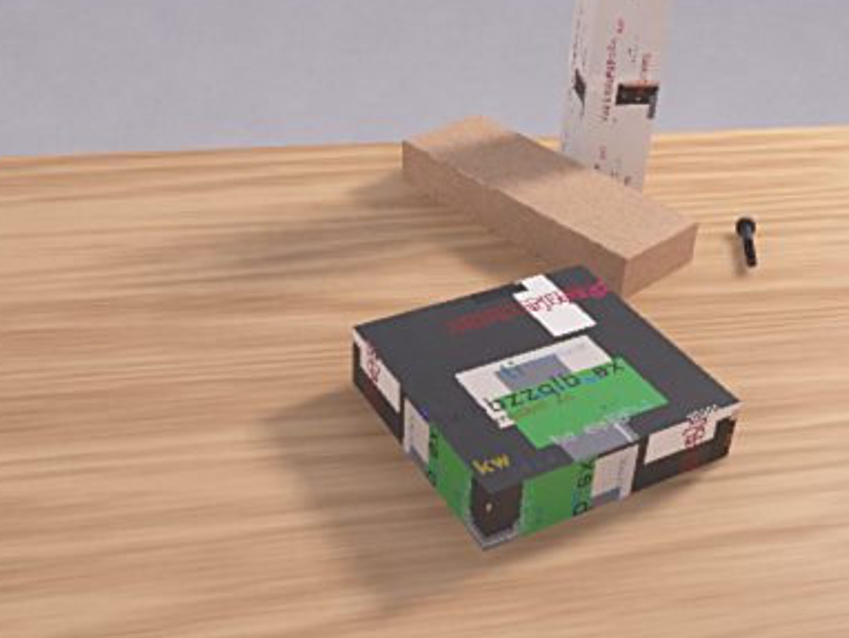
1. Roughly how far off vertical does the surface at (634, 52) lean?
0°
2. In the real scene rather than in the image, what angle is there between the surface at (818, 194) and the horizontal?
0°
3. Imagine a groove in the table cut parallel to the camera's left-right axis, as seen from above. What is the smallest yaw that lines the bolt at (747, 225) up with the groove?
82°
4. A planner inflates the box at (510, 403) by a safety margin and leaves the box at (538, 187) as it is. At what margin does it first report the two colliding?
0.03 m
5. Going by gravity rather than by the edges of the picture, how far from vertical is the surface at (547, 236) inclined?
0°
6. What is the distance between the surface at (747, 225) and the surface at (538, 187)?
0.12 m
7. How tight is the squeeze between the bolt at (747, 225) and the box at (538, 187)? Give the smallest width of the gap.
0.03 m
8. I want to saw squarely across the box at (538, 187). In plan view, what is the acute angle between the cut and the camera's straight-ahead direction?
47°
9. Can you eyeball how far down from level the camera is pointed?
35°
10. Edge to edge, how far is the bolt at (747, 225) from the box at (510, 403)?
0.11 m
